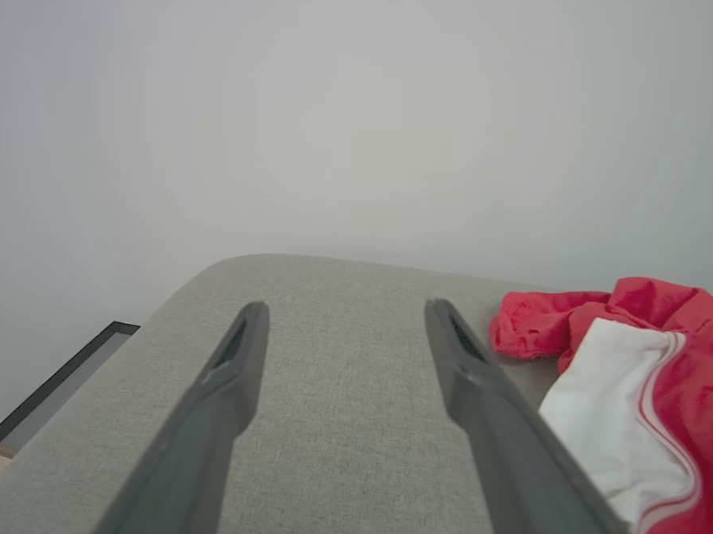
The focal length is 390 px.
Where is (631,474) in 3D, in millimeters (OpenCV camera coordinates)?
(148, 112, 211)

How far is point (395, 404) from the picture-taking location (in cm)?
28.4

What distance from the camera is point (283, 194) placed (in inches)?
23.28

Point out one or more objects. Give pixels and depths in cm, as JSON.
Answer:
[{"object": "pale wall", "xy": [350, 96], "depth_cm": 50.3}, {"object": "jersey", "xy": [678, 424], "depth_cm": 21.9}]

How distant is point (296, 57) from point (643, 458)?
1.707 feet

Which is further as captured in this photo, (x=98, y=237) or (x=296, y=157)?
(x=98, y=237)

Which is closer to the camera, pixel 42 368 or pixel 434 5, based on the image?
pixel 434 5

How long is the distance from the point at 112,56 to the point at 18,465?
0.54 meters

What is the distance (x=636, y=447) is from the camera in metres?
0.22

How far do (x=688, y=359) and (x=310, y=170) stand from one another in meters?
0.47

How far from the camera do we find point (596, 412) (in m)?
0.23

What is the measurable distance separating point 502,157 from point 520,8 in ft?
0.56

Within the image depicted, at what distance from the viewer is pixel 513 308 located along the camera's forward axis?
0.33 metres

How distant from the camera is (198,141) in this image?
576 mm

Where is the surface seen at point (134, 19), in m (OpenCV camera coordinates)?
(-0.300, -0.336, 0.502)

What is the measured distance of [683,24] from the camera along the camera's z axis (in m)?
0.41

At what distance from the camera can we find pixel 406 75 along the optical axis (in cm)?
47.8

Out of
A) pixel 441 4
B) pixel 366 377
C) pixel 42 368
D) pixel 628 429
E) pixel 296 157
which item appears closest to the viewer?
pixel 628 429
